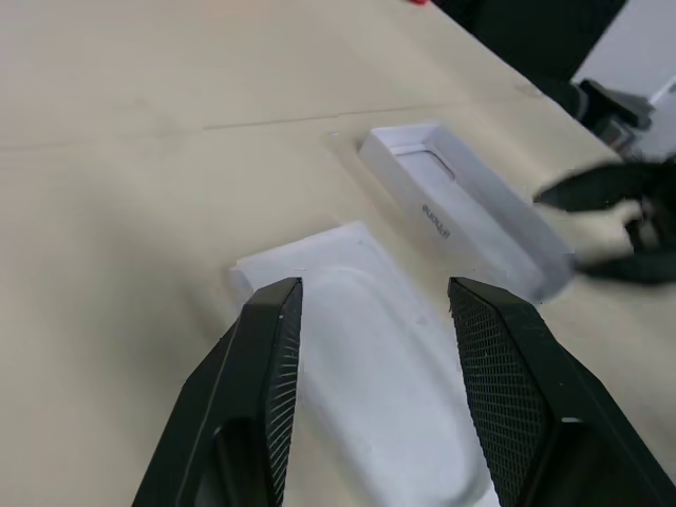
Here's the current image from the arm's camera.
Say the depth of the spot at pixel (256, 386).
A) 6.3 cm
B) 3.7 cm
A
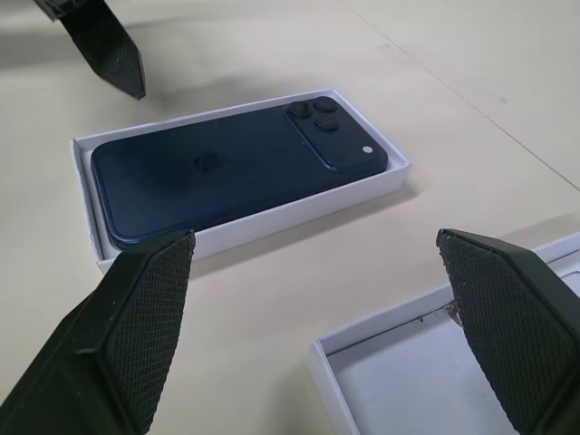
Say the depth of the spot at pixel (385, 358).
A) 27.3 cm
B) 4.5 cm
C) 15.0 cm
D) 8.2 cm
C
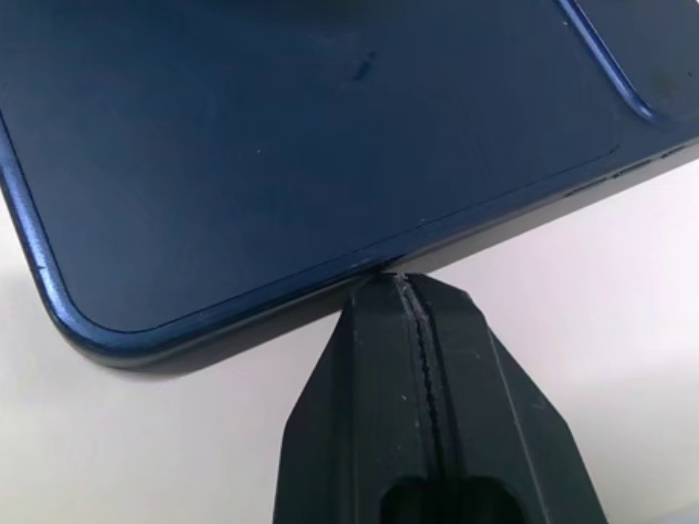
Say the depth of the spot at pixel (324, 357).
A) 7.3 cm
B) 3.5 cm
A
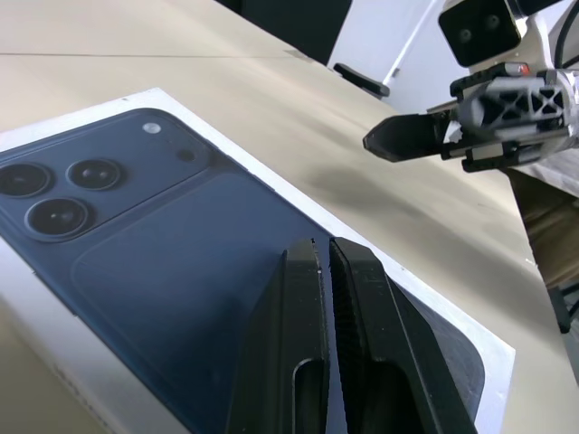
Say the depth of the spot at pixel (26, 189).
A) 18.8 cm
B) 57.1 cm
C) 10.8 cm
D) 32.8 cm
C
